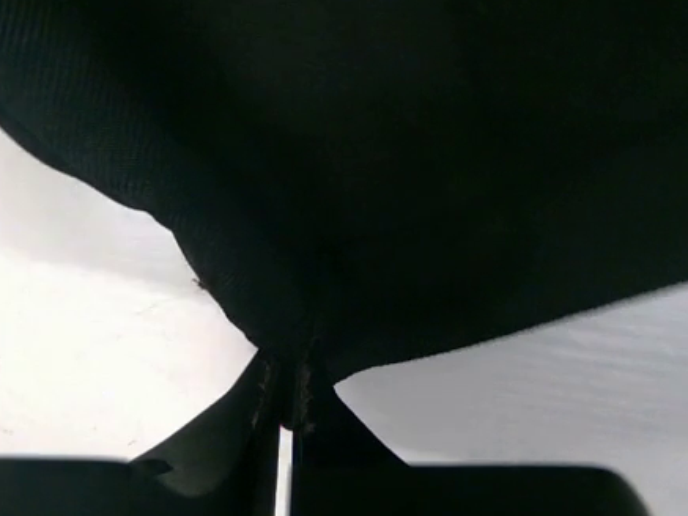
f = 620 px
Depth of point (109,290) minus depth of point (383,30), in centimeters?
3.3cm

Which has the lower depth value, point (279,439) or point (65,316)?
Point (279,439)

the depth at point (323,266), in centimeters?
15.1cm

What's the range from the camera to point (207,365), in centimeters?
16.9cm

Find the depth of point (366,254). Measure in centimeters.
14.9cm

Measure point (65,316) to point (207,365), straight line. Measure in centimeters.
4.1cm

